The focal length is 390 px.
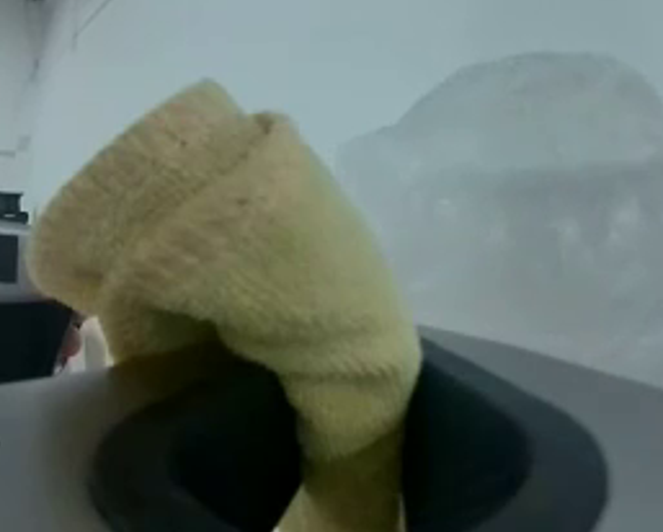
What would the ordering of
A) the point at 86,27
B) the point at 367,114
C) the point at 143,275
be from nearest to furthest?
the point at 143,275, the point at 367,114, the point at 86,27

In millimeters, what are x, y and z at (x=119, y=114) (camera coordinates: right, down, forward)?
(-750, -482, 1208)

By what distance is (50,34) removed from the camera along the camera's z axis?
93.08 inches

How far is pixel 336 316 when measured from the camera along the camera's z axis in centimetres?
8.2

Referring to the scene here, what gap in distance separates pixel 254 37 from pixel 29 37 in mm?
3643

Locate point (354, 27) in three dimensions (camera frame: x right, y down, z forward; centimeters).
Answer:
(3.3, -35.4, 51.1)

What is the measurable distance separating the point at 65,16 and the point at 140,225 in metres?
3.003

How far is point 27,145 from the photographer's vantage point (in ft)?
9.731

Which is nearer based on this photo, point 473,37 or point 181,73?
point 473,37

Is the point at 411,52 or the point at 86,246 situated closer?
the point at 86,246

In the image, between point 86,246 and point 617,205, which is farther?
point 617,205

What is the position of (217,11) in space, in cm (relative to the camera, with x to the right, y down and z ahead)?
(-27.7, -56.6, 75.5)

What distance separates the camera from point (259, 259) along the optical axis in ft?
0.250

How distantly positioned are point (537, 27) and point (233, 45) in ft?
2.039

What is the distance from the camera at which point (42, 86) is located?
247.1 centimetres

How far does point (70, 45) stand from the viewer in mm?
1796

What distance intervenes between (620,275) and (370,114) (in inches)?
16.82

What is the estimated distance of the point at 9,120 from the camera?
9.356 feet

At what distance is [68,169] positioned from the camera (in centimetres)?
176.6

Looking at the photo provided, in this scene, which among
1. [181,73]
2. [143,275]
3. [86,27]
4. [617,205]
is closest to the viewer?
[143,275]

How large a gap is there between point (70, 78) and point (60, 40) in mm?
631

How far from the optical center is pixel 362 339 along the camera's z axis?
86 mm

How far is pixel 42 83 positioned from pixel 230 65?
285.9 cm
